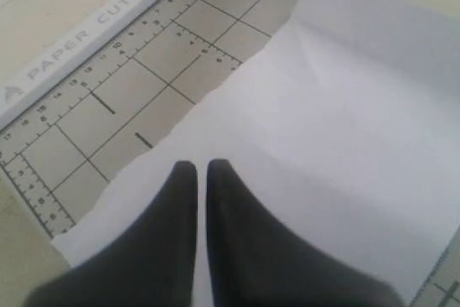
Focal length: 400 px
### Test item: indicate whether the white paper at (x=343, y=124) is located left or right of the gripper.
right

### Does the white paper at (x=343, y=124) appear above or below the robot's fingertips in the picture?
above

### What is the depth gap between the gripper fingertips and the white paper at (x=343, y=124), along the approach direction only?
42 millimetres

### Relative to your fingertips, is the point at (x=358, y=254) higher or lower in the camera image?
lower

